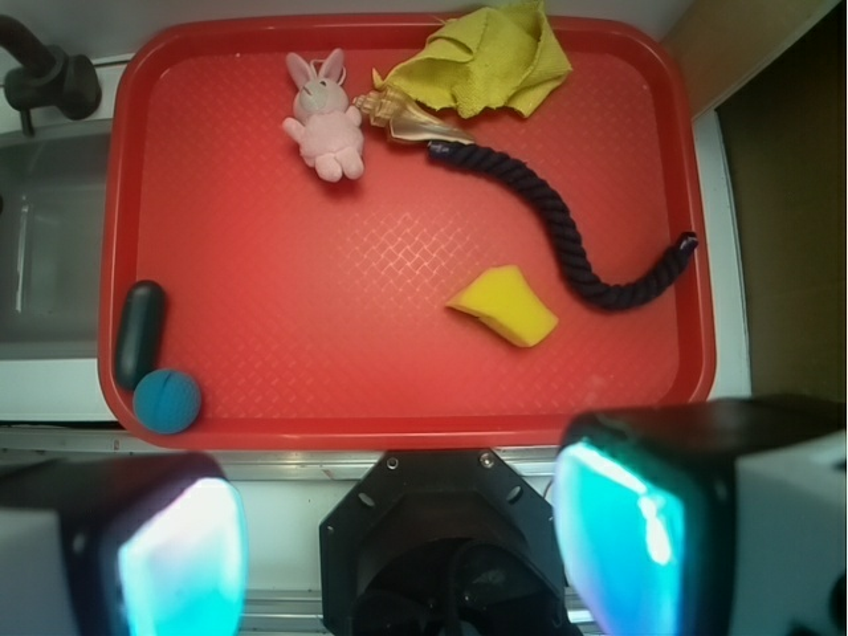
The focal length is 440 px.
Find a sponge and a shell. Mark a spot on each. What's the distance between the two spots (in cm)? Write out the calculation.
Sponge: pixel (508, 305), depth: about 27.0 cm
Shell: pixel (411, 122), depth: about 28.8 cm
Offset across the image: about 13.6 cm
Depth offset = 28.8 - 27.0 = 1.8 cm
Total distance = sqrt(offset across the image^2 + depth offset^2) = sqrt(13.6^2 + 1.8^2) = 13.7 cm
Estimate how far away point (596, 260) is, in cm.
30.3
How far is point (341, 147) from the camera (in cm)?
27.7
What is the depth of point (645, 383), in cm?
29.7
